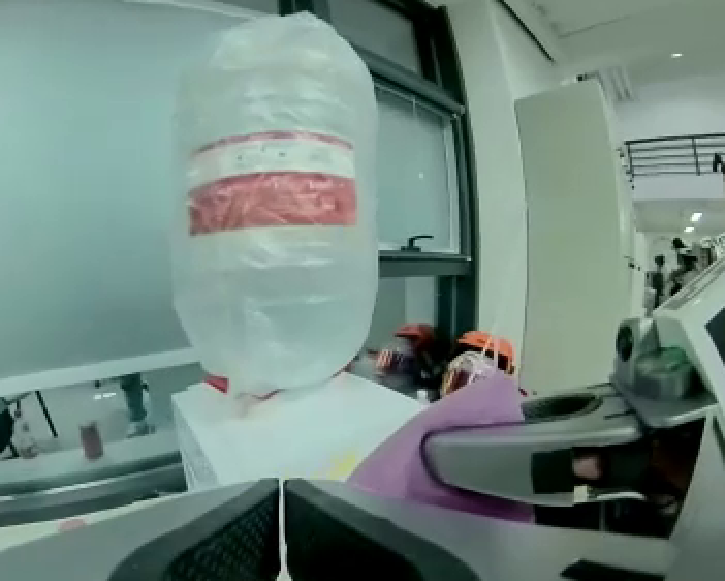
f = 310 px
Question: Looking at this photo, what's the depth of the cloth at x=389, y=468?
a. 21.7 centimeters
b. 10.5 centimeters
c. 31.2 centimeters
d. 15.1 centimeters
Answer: d.

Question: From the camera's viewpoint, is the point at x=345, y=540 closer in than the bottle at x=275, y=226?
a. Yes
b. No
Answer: a.

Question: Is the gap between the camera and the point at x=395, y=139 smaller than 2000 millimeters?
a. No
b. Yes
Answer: b.

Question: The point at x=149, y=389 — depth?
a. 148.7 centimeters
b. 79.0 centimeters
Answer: b.

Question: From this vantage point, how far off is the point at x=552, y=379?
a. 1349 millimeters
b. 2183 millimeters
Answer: a.

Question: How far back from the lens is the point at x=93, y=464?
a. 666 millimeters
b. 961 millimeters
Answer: a.

